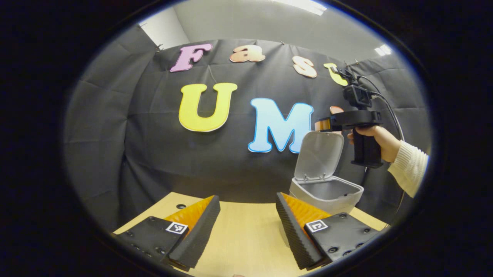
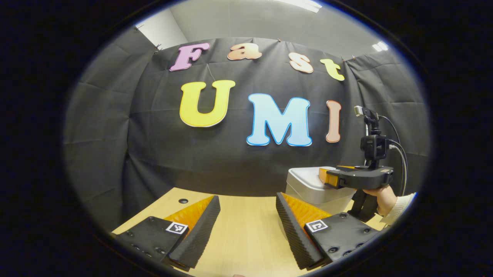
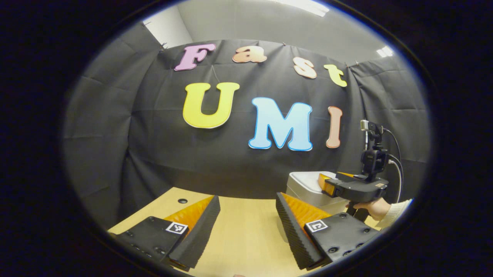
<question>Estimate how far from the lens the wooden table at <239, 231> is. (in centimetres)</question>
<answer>42.1 cm</answer>
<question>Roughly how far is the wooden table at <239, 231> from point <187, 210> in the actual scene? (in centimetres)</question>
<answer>50.3 cm</answer>
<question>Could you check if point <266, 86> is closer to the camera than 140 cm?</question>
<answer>yes</answer>
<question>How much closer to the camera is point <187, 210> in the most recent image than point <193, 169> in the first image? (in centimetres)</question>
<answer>59.5 cm</answer>
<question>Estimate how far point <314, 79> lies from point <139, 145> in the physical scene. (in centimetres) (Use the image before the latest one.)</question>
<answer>152.4 cm</answer>
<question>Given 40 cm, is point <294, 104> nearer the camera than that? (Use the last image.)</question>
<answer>no</answer>
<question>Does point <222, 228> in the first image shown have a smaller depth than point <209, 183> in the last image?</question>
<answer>yes</answer>
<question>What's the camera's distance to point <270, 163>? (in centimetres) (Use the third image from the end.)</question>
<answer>72.1 cm</answer>
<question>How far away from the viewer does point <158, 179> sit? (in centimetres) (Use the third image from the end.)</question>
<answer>68.9 cm</answer>
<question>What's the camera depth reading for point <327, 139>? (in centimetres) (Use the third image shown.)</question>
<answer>77.7 cm</answer>
